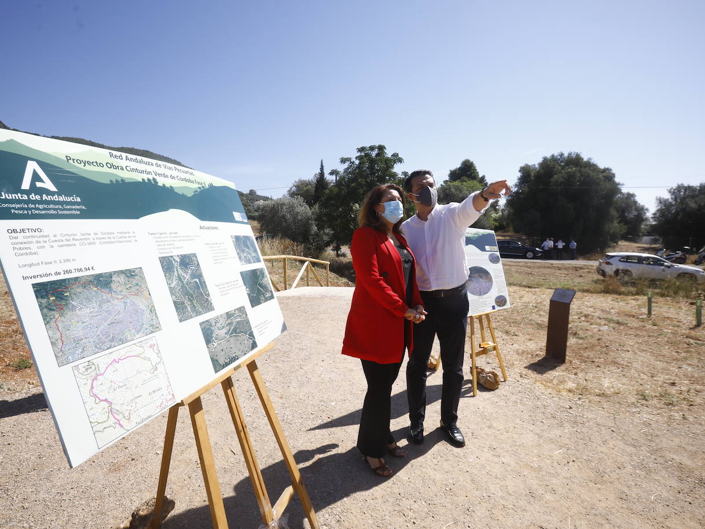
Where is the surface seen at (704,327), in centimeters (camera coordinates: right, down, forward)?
(653, 117, 677)

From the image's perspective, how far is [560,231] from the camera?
28189 millimetres

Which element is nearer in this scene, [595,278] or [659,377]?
[659,377]

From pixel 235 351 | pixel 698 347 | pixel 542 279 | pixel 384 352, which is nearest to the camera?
pixel 235 351

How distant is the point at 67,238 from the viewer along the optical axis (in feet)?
4.10

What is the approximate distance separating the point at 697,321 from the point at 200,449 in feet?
28.9

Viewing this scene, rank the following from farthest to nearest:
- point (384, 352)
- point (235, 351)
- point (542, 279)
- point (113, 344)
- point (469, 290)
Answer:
point (542, 279) > point (469, 290) > point (384, 352) > point (235, 351) > point (113, 344)

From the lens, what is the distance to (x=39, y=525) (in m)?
2.13

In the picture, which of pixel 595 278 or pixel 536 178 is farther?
pixel 536 178

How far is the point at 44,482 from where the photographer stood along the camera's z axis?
2494 millimetres

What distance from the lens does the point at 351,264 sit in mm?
19408

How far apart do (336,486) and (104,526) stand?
1.43 meters

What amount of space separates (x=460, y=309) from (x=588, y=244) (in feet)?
99.5

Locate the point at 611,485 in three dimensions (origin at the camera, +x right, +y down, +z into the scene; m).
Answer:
(1.84, 1.58, 2.58)

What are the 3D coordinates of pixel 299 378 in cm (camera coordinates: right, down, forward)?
(-64, 136, 427)

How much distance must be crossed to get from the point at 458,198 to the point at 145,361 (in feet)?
111

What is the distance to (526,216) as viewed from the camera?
95.8 feet

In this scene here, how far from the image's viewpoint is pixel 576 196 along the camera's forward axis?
28.2 metres

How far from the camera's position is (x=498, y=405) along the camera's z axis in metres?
3.71

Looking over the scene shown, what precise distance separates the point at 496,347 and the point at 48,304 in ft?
13.4

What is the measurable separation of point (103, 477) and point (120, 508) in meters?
0.41

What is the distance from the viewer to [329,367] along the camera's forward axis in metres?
4.59

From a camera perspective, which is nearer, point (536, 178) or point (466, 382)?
point (466, 382)
